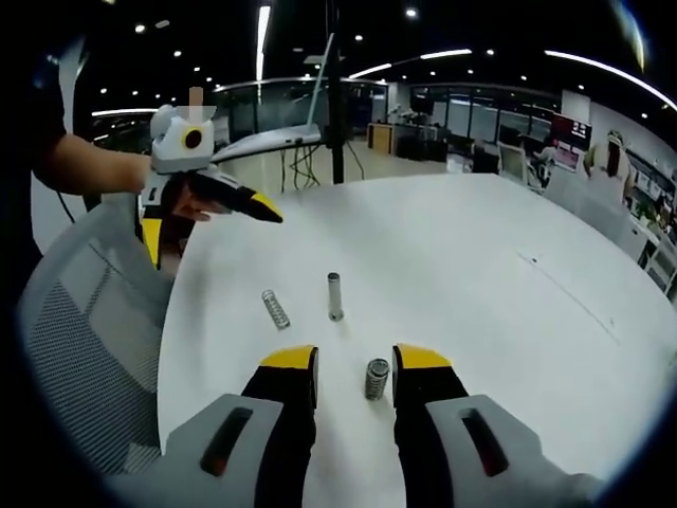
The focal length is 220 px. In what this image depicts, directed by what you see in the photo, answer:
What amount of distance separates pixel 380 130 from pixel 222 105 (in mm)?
4015

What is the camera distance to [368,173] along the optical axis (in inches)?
145.03

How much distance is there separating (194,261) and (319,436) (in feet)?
1.08

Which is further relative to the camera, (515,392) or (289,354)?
(515,392)

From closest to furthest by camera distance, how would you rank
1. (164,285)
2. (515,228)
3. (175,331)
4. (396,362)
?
1. (396,362)
2. (175,331)
3. (164,285)
4. (515,228)

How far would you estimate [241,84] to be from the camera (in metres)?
3.96

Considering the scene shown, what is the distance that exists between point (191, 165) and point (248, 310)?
178mm

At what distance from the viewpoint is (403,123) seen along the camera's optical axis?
4.65 meters

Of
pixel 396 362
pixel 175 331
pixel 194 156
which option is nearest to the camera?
pixel 396 362

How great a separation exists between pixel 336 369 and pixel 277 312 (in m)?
0.09

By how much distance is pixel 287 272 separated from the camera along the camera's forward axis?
0.984ft

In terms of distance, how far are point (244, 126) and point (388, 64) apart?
13.239 ft

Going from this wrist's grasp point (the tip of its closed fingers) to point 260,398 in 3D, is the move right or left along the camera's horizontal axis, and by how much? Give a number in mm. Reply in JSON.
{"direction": "left", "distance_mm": 34}

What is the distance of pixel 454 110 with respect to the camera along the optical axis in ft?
15.05

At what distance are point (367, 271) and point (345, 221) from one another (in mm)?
151

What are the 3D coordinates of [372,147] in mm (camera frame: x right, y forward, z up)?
(637, 5234, 2556)

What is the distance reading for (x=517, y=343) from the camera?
18.5cm

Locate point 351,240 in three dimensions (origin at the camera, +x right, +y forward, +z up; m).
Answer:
(0.007, 0.368, 0.014)

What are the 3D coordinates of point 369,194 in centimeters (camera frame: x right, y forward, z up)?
(5.6, 55.4, 13.9)

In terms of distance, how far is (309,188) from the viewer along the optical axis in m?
0.60

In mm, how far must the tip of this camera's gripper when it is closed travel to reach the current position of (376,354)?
85

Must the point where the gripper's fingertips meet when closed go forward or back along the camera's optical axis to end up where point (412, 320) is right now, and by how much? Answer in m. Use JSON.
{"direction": "forward", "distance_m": 0.105}

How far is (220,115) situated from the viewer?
4.16 meters

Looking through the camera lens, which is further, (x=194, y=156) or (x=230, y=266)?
(x=230, y=266)

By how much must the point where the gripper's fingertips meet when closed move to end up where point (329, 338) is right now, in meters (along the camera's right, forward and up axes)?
(-0.022, 0.088, -0.028)

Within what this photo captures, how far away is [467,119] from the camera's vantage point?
445.3 centimetres

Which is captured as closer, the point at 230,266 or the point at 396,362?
the point at 396,362
